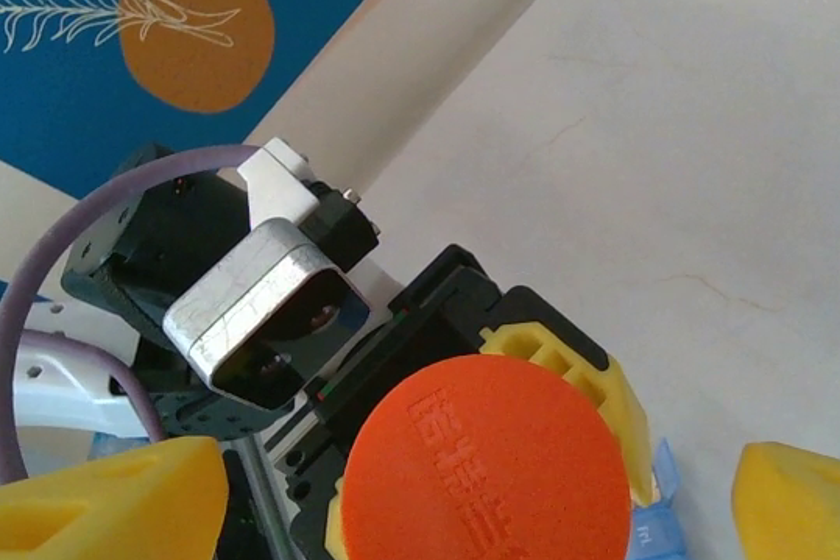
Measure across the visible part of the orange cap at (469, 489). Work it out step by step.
True size ≈ 4.9 cm
Opposite edges: (342, 489), (627, 489)
Apparent size = 627 − 342 = 285 px
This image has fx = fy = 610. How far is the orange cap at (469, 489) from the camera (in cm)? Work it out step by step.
Distance = focal length × true size / apparent size = 610 × 4.9 / 285 = 10.5 cm
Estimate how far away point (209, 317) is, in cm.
14.9
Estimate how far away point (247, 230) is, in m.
0.250
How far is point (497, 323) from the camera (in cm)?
19.3
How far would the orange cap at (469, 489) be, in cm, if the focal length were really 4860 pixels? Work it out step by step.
Distance = focal length × true size / apparent size = 4860 × 4.9 / 285 = 83.6 cm
